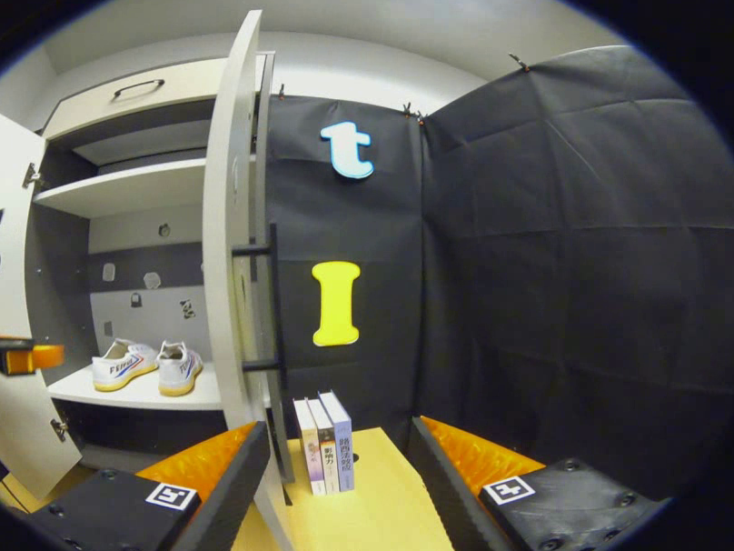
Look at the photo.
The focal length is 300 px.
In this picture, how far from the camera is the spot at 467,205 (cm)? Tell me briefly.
Looks like 88.9 cm.

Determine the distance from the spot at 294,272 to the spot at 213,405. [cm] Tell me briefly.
Somewhere around 52.9 cm.

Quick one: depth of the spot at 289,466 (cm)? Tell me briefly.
Roughly 40.4 cm.

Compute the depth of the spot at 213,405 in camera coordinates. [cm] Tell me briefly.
Close to 37.7 cm.

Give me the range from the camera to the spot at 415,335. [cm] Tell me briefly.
Depth: 101.6 cm.

